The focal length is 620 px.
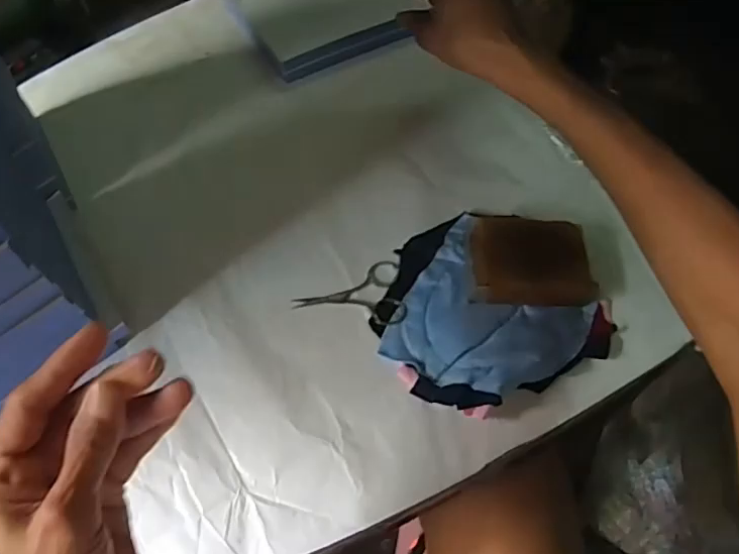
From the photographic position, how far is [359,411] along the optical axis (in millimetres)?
424

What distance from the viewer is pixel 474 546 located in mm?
473

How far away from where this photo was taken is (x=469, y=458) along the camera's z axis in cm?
40.7

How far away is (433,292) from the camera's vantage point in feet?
1.514

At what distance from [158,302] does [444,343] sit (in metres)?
0.221

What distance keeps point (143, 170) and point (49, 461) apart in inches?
14.26

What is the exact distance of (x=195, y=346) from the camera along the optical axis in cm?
44.7

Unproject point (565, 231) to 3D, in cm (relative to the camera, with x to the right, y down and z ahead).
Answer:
(15.2, -3.8, 46.0)

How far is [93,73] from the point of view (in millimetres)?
593

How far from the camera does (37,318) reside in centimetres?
35.3

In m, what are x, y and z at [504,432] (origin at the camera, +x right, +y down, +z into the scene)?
(0.097, 0.105, 0.418)

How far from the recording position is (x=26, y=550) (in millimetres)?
201

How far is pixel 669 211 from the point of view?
34.4 cm

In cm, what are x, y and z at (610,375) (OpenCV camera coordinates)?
(18.2, 6.5, 43.2)
